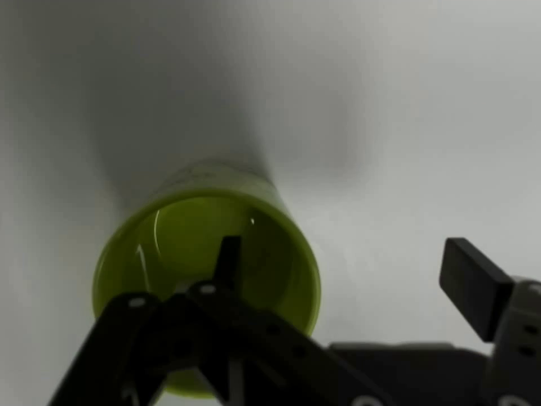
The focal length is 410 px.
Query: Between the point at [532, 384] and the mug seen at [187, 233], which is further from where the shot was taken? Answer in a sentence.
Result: Measured from the camera, the farther of the mug seen at [187, 233] and the point at [532, 384] is the mug seen at [187, 233].
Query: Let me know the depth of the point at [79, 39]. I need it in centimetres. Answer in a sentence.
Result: The point at [79, 39] has a depth from the camera of 20.2 centimetres.
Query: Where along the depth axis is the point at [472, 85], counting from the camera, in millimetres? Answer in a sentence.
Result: The range from the camera to the point at [472, 85] is 227 millimetres.
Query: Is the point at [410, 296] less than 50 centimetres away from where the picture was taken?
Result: Yes
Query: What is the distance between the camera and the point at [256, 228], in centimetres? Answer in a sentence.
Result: From the viewpoint of this photo, the point at [256, 228] is 23.4 centimetres away.
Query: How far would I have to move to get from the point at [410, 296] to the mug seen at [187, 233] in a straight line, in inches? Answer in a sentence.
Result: A string stretched from the point at [410, 296] to the mug seen at [187, 233] would measure 5.6 inches.
